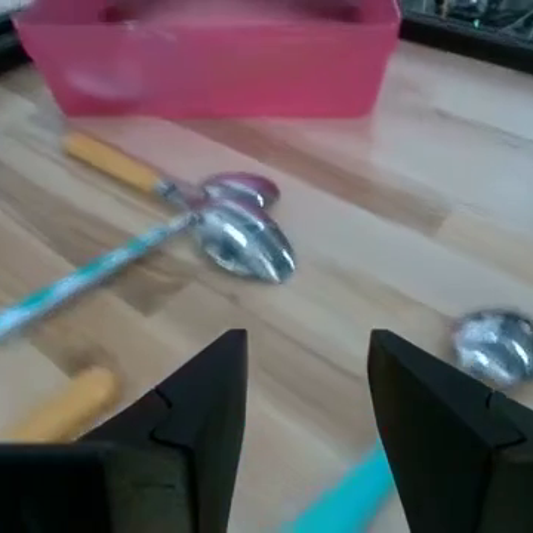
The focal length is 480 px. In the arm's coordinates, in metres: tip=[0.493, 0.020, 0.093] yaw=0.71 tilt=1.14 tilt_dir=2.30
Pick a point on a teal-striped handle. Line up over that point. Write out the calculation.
Teal-striped handle: pixel (45, 298)
Spot straight below the gripper: (307, 496)
Gap right in the image ≈ -0.117 m
Gap up in the image ≈ 0.085 m
Image right, in the arm's axes = (cos(yaw), sin(yaw)) = (cos(0.71), sin(0.71)) = (0.758, 0.652)
Image up, in the arm's axes = (-sin(yaw), cos(yaw)) = (-0.652, 0.758)
Move = gap right * image right + gap up * image up = -0.117 * (0.758, 0.652) + 0.085 * (-0.652, 0.758) = (-0.144, -0.012) m
Target = tip + move = (0.493, 0.020) + (-0.144, -0.012) = (0.349, 0.008) m
Length of the move = sqrt((-0.144)^2 + (-0.012)^2) = 0.144 m
Lined up to begin with (within 0.02 m)? 0.144 >= 0.02, so no
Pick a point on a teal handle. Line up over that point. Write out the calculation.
Teal handle: pixel (361, 495)
Spot straight below the gripper: (307, 496)
Gap right in the image ≈ 0.019 m
Gap up in the image ≈ -0.003 m
Image right, in the arm's axes = (cos(yaw), sin(yaw)) = (cos(0.71), sin(0.71)) = (0.758, 0.652)
Image up, in the arm's axes = (-sin(yaw), cos(yaw)) = (-0.652, 0.758)
Move = gap right * image right + gap up * image up = 0.019 * (0.758, 0.652) + (-0.003) * (-0.652, 0.758) = (0.016, 0.010) m
Target = tip + move = (0.493, 0.020) + (0.016, 0.010) = (0.509, 0.030) m
Length of the move = sqrt(0.016^2 + 0.010^2) = 0.019 m
Lined up to begin with (within 0.02 m)? 0.019 < 0.02, so yes
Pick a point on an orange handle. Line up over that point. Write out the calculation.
Orange handle: pixel (95, 153)
Spot straight below the gripper: (307, 496)
Gap right in the image ≈ -0.123 m
Gap up in the image ≈ 0.206 m
Image right, in the arm's axes = (cos(yaw), sin(yaw)) = (cos(0.71), sin(0.71)) = (0.758, 0.652)
Image up, in the arm's axes = (-sin(yaw), cos(yaw)) = (-0.652, 0.758)
Move = gap right * image right + gap up * image up = -0.123 * (0.758, 0.652) + 0.206 * (-0.652, 0.758) = (-0.228, 0.076) m
Target = tip + move = (0.493, 0.020) + (-0.228, 0.076) = (0.265, 0.096) m
Length of the move = sqrt((-0.228)^2 + 0.076^2) = 0.240 m
Lined up to begin with (within 0.02 m)? 0.240 >= 0.02, so no
